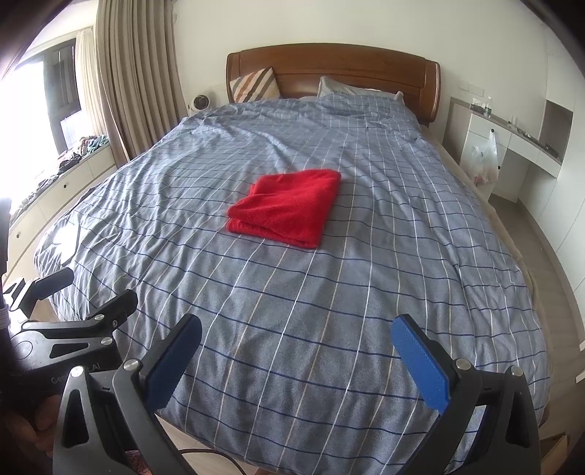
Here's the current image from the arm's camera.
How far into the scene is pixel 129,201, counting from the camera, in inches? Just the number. 21.1
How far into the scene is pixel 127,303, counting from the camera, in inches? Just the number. 4.8
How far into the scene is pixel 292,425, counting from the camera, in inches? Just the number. 8.5
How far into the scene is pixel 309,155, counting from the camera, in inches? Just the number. 27.1
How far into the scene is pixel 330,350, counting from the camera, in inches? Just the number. 10.1
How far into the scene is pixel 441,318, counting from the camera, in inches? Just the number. 10.9
